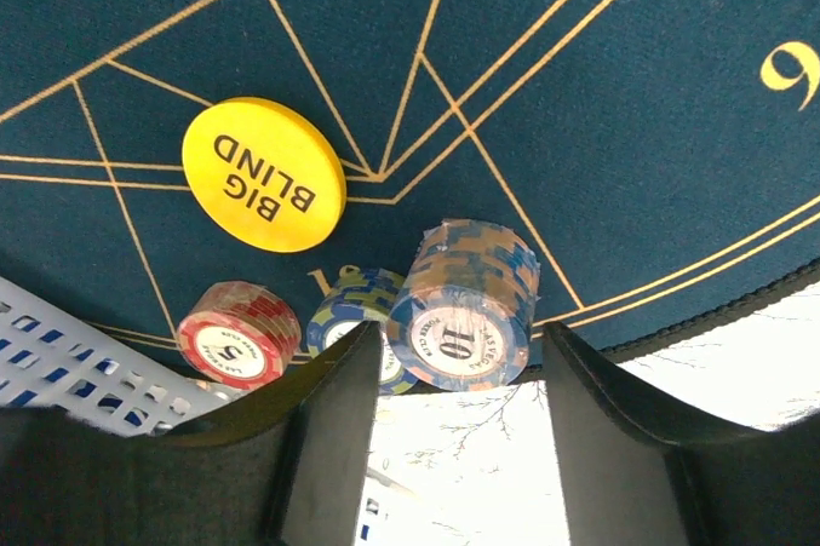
Input: Should you shift left or right to be lined up with the white basket at column 36, row 361? Reply in plain English.
Output: Left!
Input: Are my fingertips within 1 inch of the yellow button at column 264, row 176? Answer yes or no.
Output: no
Input: How deep is the white basket at column 36, row 361 relative to the fingertips, in the gripper's pointing direction? Reply in plain English.
Output: Around 0.4 inches forward.
